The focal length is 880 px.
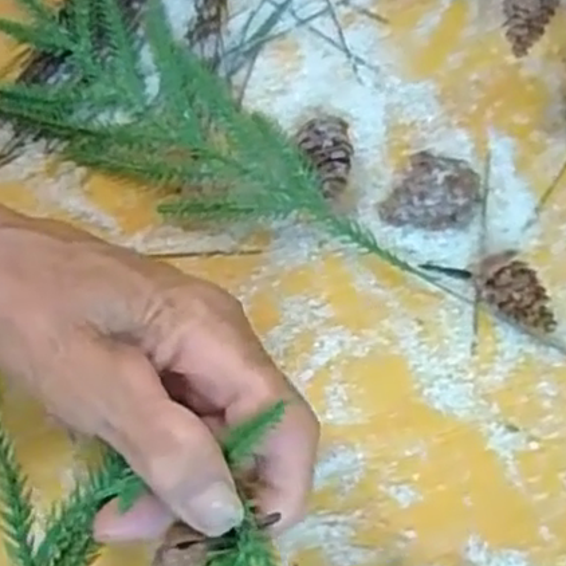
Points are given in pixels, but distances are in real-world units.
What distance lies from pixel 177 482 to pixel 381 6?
271 mm

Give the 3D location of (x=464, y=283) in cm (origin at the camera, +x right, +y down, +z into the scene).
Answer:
(7.3, 0.0, 36.2)

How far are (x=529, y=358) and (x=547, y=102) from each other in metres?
0.123

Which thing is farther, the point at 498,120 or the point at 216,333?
the point at 498,120

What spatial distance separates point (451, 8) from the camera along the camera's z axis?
416 millimetres

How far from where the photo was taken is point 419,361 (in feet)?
1.143

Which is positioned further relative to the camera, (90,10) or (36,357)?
(90,10)

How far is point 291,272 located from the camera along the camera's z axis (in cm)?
36.0

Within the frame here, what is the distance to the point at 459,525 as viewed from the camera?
326mm

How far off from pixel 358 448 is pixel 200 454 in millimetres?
111

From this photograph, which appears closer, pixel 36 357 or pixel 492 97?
pixel 36 357

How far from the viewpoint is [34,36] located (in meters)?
0.380

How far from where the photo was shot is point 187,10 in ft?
1.315

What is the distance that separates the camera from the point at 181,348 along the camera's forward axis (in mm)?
246

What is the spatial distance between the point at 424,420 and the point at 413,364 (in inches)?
0.88

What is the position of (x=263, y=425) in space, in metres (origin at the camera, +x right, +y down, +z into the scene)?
(-0.006, 0.040, 0.244)

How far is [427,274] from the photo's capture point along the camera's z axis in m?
0.361

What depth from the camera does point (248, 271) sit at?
359 millimetres

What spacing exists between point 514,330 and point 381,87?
0.404ft

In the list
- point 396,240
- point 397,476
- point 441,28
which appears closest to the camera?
point 397,476

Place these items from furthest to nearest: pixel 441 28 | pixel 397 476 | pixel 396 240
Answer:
1. pixel 441 28
2. pixel 396 240
3. pixel 397 476

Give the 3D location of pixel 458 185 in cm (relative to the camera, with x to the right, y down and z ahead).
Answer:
(7.2, -4.1, 37.2)

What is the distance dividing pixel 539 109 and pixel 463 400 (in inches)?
5.59
